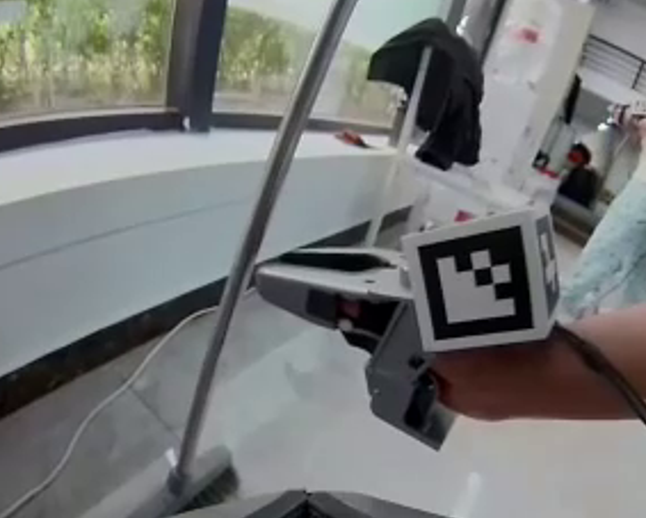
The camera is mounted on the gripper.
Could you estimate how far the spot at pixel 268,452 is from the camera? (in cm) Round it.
The camera is 55 centimetres from the spot at pixel 268,452.

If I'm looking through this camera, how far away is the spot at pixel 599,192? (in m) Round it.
That's 3.39 metres.

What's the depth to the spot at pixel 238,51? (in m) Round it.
Around 0.97 metres.

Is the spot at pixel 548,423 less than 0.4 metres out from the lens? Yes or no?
no

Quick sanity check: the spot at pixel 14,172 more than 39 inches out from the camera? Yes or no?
no

